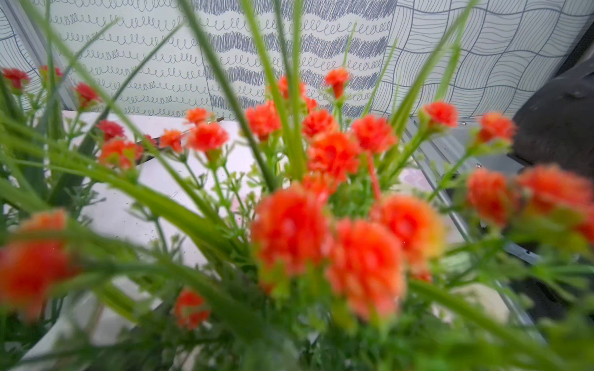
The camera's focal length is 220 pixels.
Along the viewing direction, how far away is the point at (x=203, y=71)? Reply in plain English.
Around 43.9 centimeters.
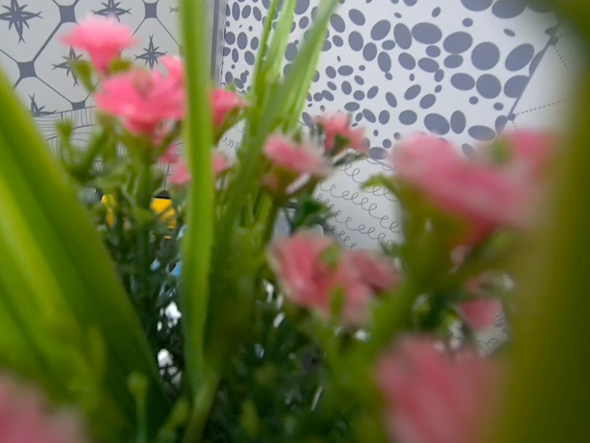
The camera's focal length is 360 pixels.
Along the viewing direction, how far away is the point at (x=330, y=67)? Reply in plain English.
Around 45.2 centimeters.
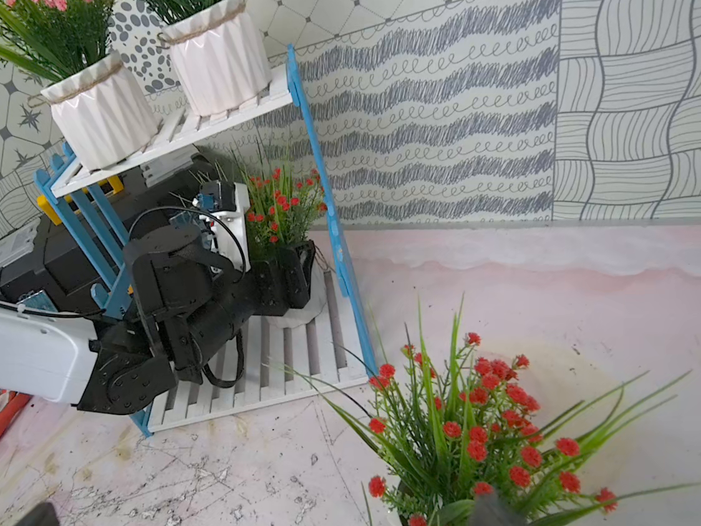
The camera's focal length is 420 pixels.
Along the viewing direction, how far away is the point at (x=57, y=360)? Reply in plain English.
Around 28.5 centimeters.
